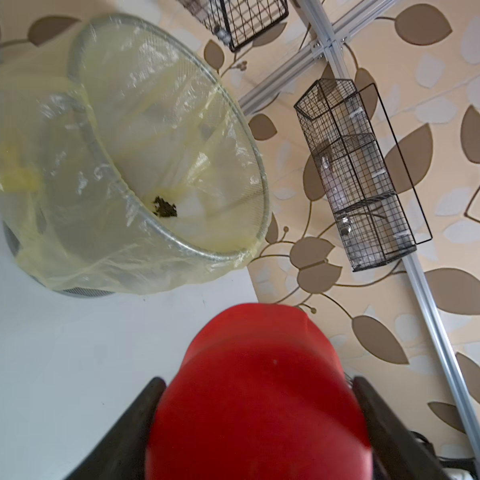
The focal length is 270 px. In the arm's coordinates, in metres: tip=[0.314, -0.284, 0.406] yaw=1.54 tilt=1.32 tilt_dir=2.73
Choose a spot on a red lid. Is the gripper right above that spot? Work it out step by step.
Red lid: at (258, 395)
Going straight down, the gripper lands at: (259, 391)
Offset right in the image ≈ -0.021 m
Offset up in the image ≈ -0.005 m
Image right, in the arm's axes = (cos(yaw), sin(yaw)) = (cos(1.54), sin(1.54)) = (0.031, 1.000)
Image up, in the arm's axes = (-sin(yaw), cos(yaw)) = (-1.000, 0.031)
Move = offset right × image right + offset up × image up = -0.021 × (0.031, 1.000) + (-0.005) × (-1.000, 0.031) = (0.004, -0.021) m
Goal = tip + move = (0.314, -0.284) + (0.004, -0.021) = (0.318, -0.305) m
Length of the move = √(0.004² + (-0.021)²) = 0.021 m
Lined up (within 0.02 m)? 0.021 ≥ 0.02, so no
